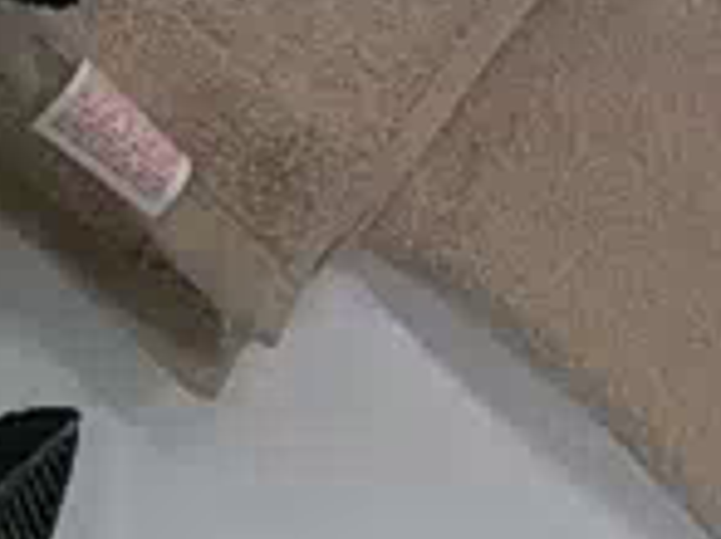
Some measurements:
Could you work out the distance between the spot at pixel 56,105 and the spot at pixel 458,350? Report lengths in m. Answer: 0.124 metres
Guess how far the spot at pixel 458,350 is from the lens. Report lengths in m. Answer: 0.280 metres
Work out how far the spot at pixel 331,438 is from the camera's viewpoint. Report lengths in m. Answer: 0.254 metres
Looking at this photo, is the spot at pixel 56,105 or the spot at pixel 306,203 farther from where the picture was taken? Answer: the spot at pixel 306,203
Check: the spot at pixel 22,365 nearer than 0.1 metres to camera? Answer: nope
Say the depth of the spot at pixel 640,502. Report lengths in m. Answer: 0.321 metres
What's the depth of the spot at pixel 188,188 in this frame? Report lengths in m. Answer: 0.226 metres
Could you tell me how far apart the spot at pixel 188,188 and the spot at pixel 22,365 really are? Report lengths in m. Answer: 0.047 metres
